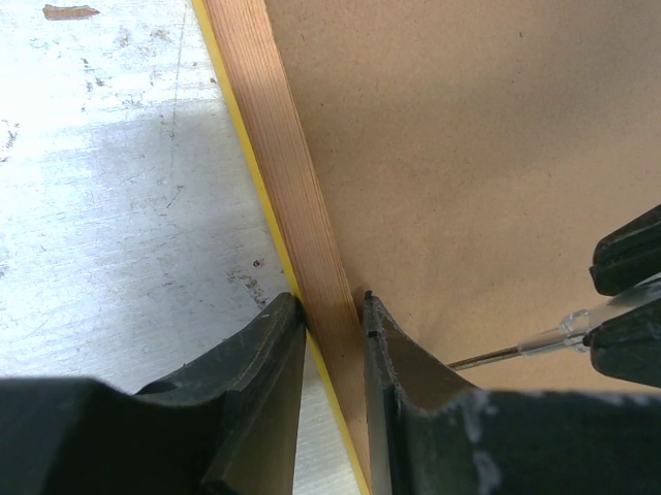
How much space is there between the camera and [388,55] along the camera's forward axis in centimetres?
13.6

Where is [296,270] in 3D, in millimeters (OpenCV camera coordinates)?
(-10, 7, 135)

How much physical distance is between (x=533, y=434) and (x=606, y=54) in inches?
6.93

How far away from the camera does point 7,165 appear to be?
0.394 feet

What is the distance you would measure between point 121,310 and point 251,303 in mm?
39

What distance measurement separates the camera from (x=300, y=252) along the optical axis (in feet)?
0.439

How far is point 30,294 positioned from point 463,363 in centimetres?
14.7

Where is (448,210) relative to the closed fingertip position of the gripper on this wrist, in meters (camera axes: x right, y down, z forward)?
(0.041, -0.032, 0.005)

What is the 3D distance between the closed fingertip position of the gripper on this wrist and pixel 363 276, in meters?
0.014

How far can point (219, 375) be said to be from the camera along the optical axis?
3.15 inches

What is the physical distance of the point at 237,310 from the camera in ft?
0.485

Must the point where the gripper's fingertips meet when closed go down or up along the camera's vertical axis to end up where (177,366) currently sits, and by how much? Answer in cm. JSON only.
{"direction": "down", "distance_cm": 2.0}

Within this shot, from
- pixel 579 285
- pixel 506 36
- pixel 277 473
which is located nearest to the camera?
pixel 277 473

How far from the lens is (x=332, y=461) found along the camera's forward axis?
171 millimetres

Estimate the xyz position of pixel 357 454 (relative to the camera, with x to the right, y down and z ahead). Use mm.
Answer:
(10, 77, 164)

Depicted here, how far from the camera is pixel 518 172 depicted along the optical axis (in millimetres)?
159

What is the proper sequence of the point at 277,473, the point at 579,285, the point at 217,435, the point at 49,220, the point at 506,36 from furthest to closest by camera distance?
the point at 579,285
the point at 506,36
the point at 49,220
the point at 277,473
the point at 217,435

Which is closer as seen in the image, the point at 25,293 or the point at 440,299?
the point at 25,293

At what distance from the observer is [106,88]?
123mm

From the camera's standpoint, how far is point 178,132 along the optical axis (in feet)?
0.430

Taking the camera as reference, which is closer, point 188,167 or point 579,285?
point 188,167

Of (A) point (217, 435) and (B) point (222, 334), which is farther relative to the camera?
(B) point (222, 334)

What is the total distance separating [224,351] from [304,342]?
0.056 metres

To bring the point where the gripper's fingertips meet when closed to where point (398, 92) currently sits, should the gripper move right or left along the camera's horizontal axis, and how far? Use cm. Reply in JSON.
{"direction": "right", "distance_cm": 2.1}

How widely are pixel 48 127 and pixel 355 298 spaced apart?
102 millimetres

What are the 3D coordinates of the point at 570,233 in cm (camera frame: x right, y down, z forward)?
(9.4, -0.5, 17.1)

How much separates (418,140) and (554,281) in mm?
83
